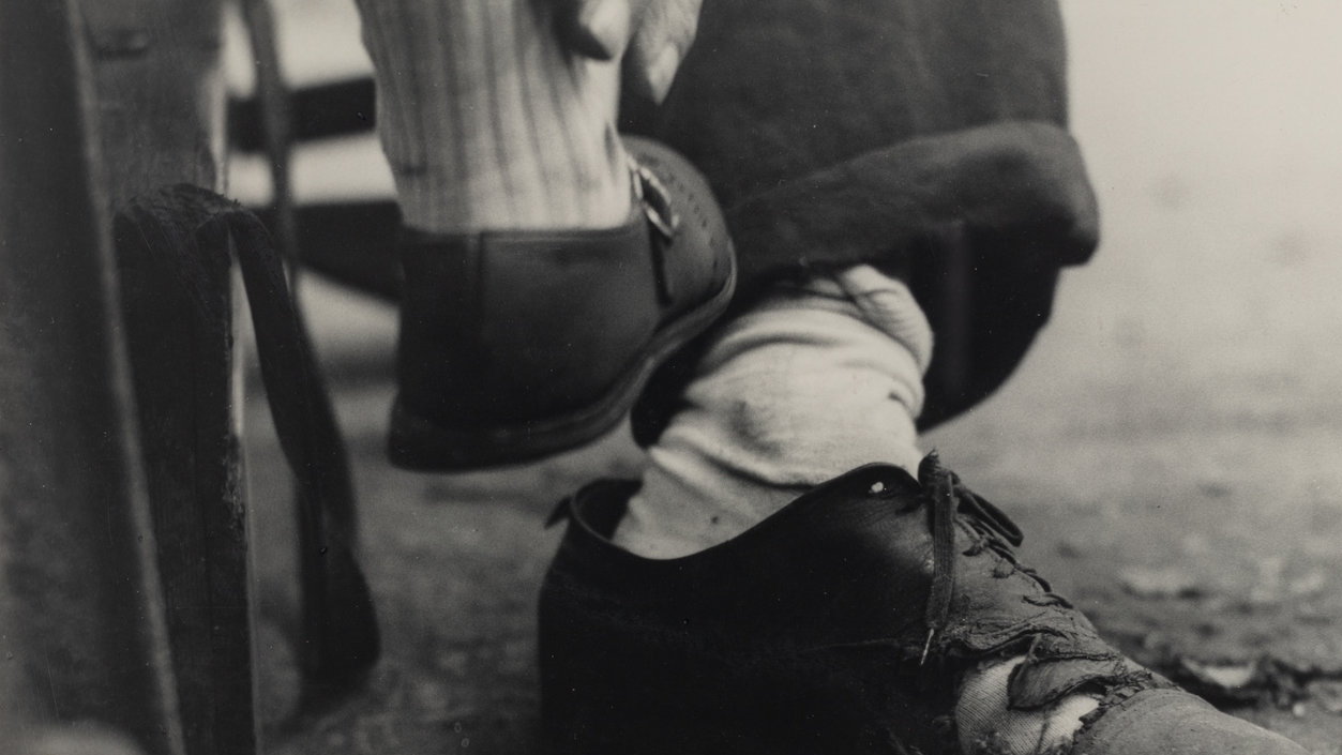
Q1. depth check: the white sock at 810,435 vs the spot at pixel 88,504, which is farther
(A) the white sock at 810,435 (B) the spot at pixel 88,504
A1. A

Q2. Is the separation between the worn leather shoe at 890,682 and the camera under 200 cm?
(A) Yes (B) No
A2. A

Q3. Next: the spot at pixel 439,708 or the second shoe at 553,323, which is closer to the camera?
(A) the second shoe at 553,323 (B) the spot at pixel 439,708
A3. A

Q4. Which of the spot at pixel 1001,691 or the spot at pixel 84,446 is the shorter distance from the camera?
(A) the spot at pixel 84,446 (B) the spot at pixel 1001,691
A4. A

Q5. How far back from the lens is the frayed shoelace?
(A) 167 cm (B) 78 cm
A5. B

